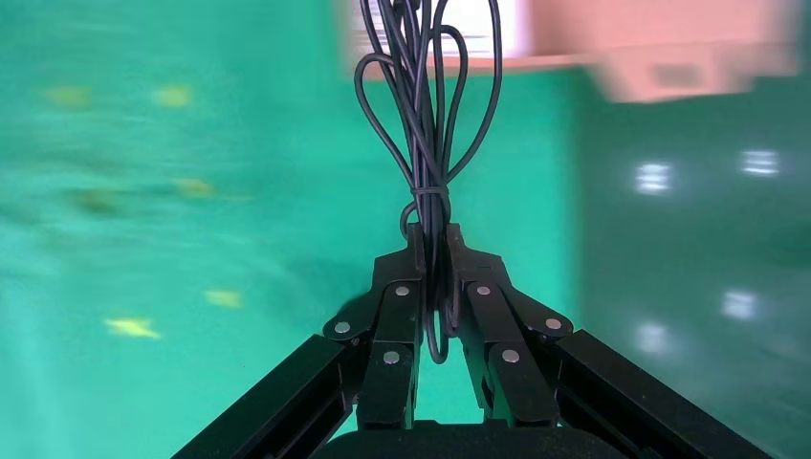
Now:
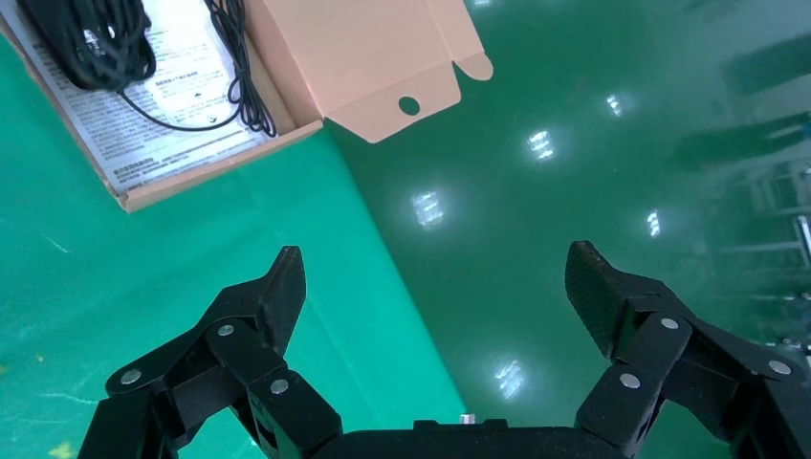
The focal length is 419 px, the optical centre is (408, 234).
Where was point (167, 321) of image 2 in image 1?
[347, 214]
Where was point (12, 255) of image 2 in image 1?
[242, 86]
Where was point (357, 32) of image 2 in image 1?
out of view
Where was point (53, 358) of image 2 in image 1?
[240, 206]
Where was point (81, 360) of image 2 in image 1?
[262, 219]
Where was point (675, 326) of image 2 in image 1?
on the gripper
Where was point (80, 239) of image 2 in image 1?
[303, 94]
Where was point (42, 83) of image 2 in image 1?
out of view
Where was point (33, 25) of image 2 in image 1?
out of view
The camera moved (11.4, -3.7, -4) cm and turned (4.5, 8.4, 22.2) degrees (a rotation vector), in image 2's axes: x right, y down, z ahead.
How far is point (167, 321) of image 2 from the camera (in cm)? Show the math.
In image 1: (347, 214)
Lens distortion: small
Without the rotation = (347, 214) rotated by (-4.5, -8.4, -22.2) degrees = (287, 283)
Parallax in x = 287 - 167 = 120 px
Pixels from centre = 287 - 408 = -121 px
Depth = (focal length * move right - pixels from centre * move ahead) / parallax = (419 * 11.4 - (-121) * (-4)) / 120 = (4776.6 - 484) / 120 = 4292.6 / 120 = 35.8 cm
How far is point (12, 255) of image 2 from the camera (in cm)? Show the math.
In image 1: (242, 86)
Lens distortion: small
Without the rotation = (242, 86) rotated by (-4.5, -8.4, -22.2) degrees = (130, 201)
Parallax in x = 130 - 12 = 118 px
Pixels from centre = 130 - 408 = -278 px
Depth = (focal length * move right - pixels from centre * move ahead) / parallax = (419 * 11.4 - (-278) * (-4)) / 118 = (4776.6 - 1112) / 118 = 3664.6 / 118 = 31.1 cm
